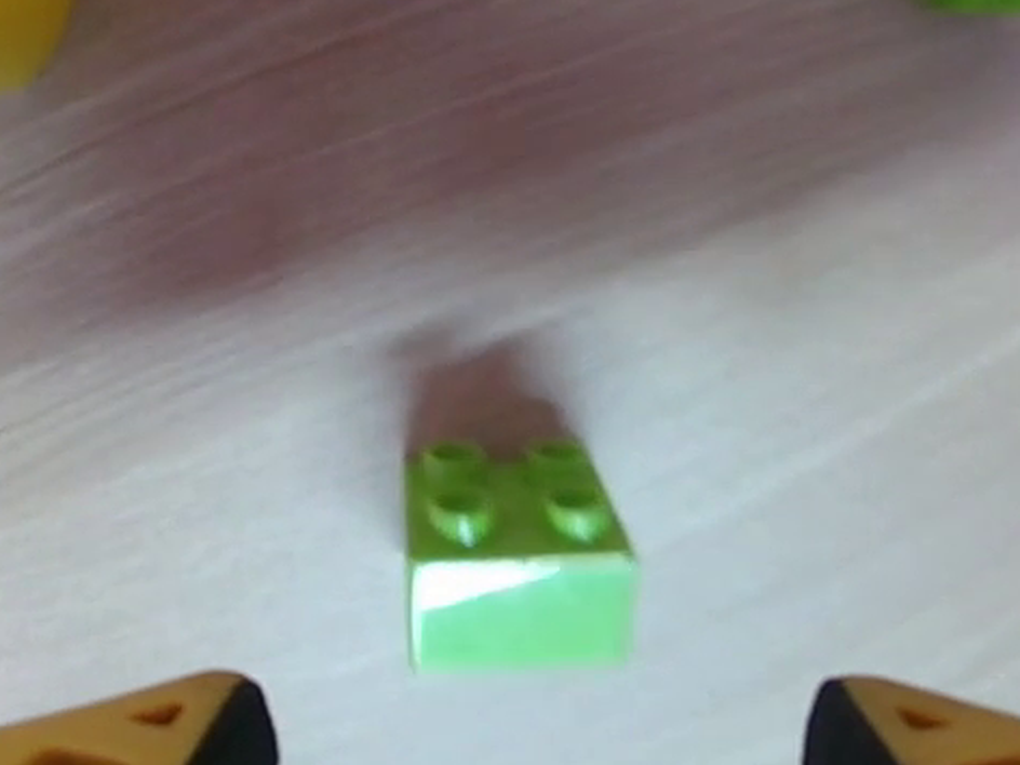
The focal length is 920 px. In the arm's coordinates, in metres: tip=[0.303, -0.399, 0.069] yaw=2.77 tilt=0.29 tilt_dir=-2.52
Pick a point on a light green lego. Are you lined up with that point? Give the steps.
Light green lego: pixel (515, 554)
Spot straight below the gripper: (513, 590)
Error right in the image ≈ 0.000 m
Error up in the image ≈ 0.004 m
Image right, in the arm's axes = (cos(yaw), sin(yaw)) = (cos(2.77), sin(2.77)) = (-0.932, 0.363)
Image up, in the arm's axes = (-sin(yaw), cos(yaw)) = (-0.363, -0.932)
Move = error right × image right + error up × image up = 0.000 × (-0.932, 0.363) + 0.004 × (-0.363, -0.932) = (-0.001, -0.004) m
Target = tip + move = (0.303, -0.399) + (-0.001, -0.004) = (0.302, -0.403) m
Distance to move = √((-0.001)² + (-0.004)²) = 0.004 m
Lined up (within 0.02 m)? 0.004 < 0.02, so yes
